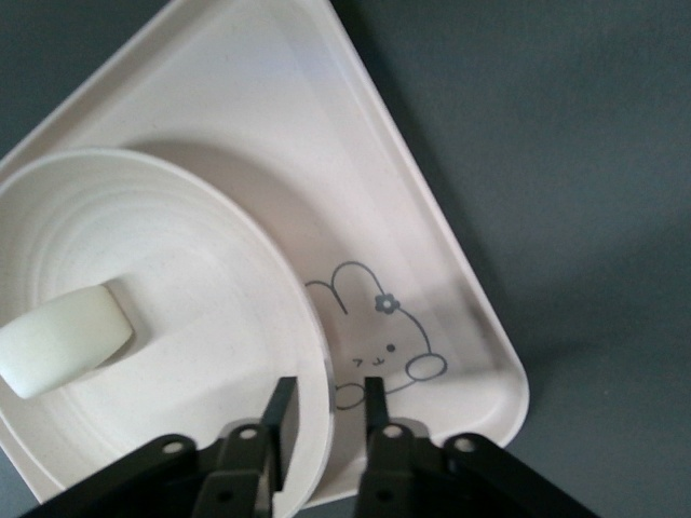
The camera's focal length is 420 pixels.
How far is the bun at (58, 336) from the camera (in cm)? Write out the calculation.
True size ~ 3.8 cm
Opposite edges: (42, 304), (78, 376)
Size in pixels = sqrt((78 - 42)**2 + (376 - 304)**2) = 80 px
Depth = focal length * true size / size in pixels = 420 * 3.8 / 80 = 19.9 cm
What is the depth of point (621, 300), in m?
0.155
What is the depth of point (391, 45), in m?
0.155
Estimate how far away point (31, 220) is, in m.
0.204
